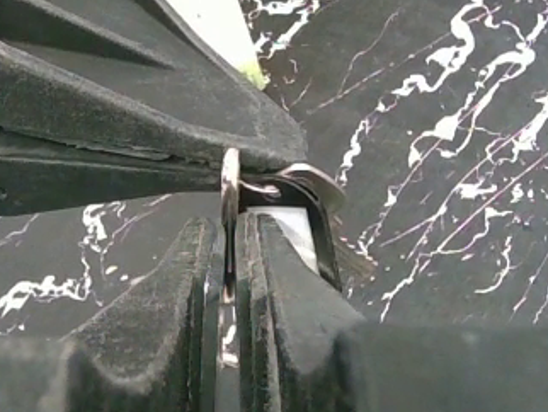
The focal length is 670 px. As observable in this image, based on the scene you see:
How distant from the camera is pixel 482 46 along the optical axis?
0.457m

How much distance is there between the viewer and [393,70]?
462mm

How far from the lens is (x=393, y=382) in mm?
42

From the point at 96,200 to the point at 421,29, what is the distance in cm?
37.2

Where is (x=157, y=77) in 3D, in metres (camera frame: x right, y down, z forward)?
(-0.027, -0.030, 0.152)

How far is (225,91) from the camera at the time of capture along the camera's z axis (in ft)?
0.510

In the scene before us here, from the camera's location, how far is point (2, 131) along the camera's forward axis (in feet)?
0.496

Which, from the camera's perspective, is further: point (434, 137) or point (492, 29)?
point (492, 29)

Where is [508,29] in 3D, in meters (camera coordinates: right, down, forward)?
(0.162, -0.122, 0.460)

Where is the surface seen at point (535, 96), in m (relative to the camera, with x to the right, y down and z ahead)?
(0.167, -0.071, 0.428)

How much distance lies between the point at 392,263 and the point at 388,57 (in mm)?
159

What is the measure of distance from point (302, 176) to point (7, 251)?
1.179 feet

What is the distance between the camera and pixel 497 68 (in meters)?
0.445

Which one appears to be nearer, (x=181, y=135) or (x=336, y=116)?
(x=181, y=135)

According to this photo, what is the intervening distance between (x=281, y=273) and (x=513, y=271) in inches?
11.73

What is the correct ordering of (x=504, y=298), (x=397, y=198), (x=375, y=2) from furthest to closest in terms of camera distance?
(x=375, y=2) > (x=397, y=198) > (x=504, y=298)

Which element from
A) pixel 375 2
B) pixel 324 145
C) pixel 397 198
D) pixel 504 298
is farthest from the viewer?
pixel 375 2

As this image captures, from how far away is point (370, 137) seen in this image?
1.438 ft

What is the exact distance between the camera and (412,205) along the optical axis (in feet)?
1.337

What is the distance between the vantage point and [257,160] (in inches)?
5.81

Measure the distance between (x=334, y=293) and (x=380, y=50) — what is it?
400 millimetres

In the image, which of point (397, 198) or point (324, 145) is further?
point (324, 145)

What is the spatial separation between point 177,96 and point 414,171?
0.289m
